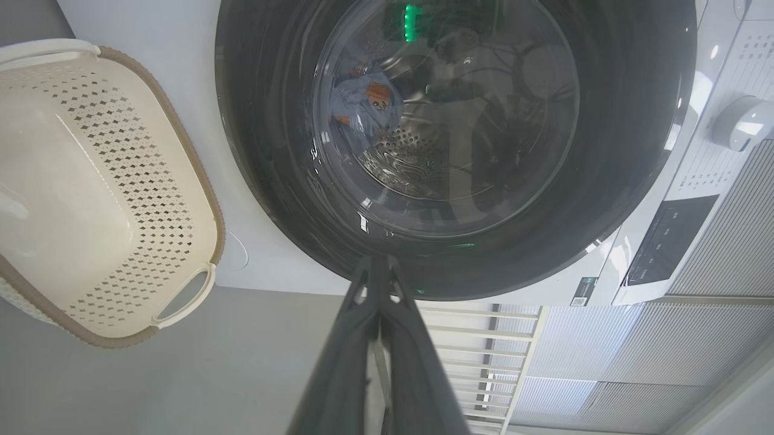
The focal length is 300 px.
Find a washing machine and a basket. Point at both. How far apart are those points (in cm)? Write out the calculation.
Washing machine: at (493, 171), depth ≈ 37.1 cm
Basket: at (111, 218), depth ≈ 39.2 cm
Difference across the image ≈ 51.5 cm
Depth difference = 39.2 - 37.1 = 2.1 cm
Distance = √(difference across the image² + depth difference²) = √(51.5² + 2.1²) = 51.5 cm
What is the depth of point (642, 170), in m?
0.267
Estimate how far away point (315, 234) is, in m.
0.380
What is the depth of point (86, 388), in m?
0.343
